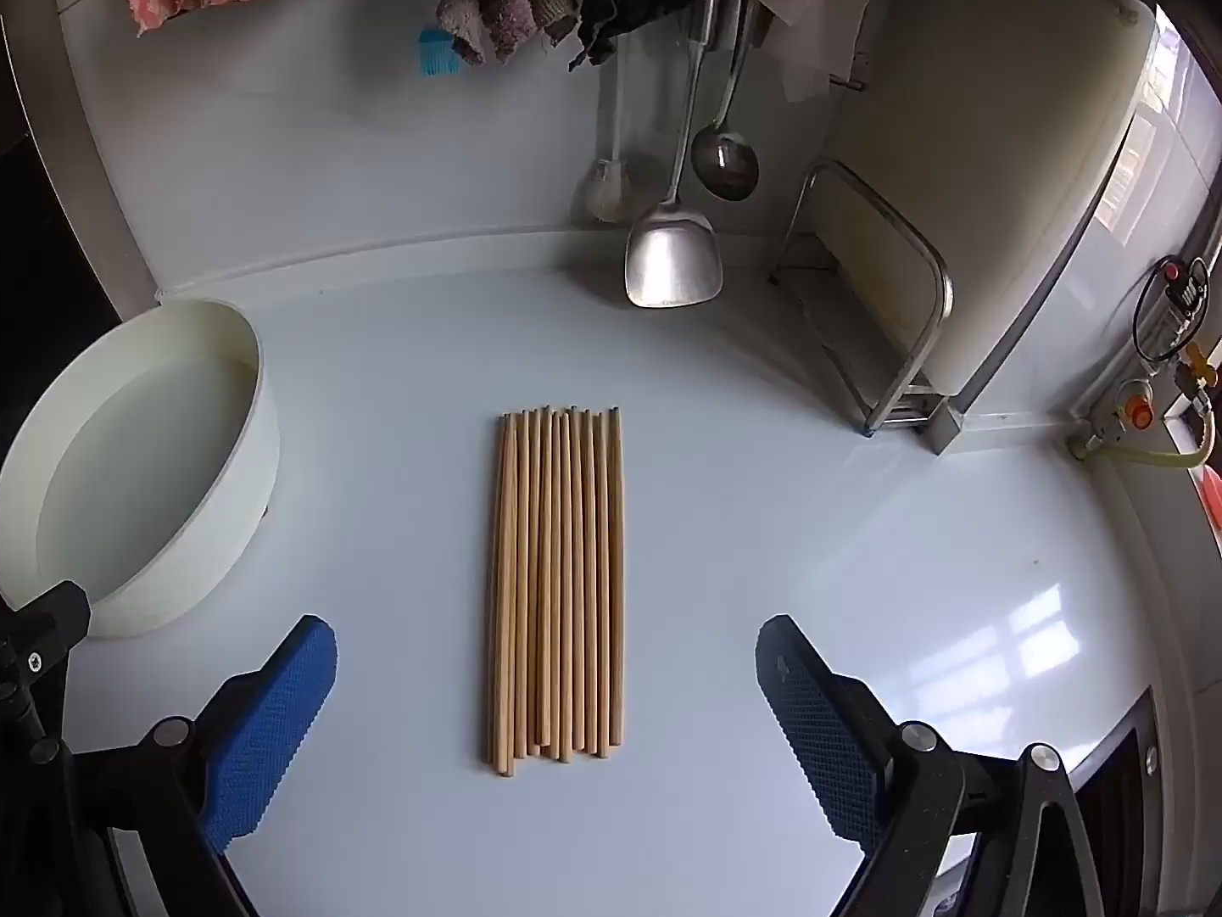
**The chopsticks at pixel <557, 580> — how wide is it in reality? In cm, please.**
I'd say 8.1 cm.

